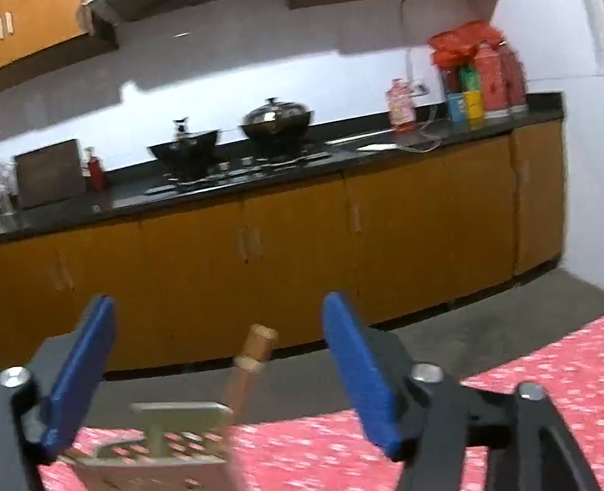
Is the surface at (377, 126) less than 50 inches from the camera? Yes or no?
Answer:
no
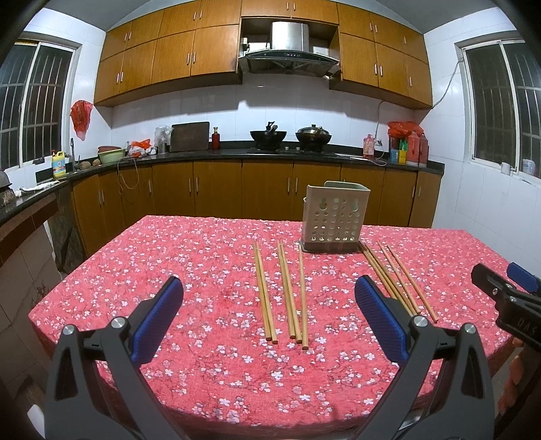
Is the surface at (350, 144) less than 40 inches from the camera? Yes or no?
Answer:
no
